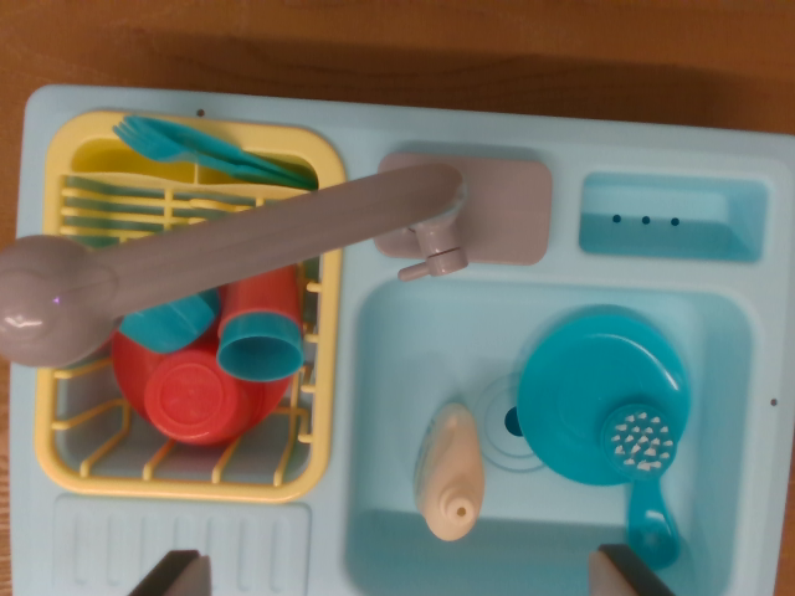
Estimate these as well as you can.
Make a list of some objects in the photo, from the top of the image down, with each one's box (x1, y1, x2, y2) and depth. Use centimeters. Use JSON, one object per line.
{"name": "light blue toy sink", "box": [11, 87, 795, 596], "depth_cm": 42.3}
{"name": "yellow dish rack", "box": [35, 112, 345, 503], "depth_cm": 39.8}
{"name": "teal plastic fork", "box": [113, 115, 317, 190], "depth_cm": 34.2}
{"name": "red and teal cup", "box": [217, 266, 304, 382], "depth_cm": 35.7}
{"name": "teal plastic plate", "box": [517, 309, 689, 485], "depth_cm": 43.8}
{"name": "red bowl", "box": [112, 333, 292, 445], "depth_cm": 38.2}
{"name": "beige plastic bottle", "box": [415, 404, 484, 541], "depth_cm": 36.7}

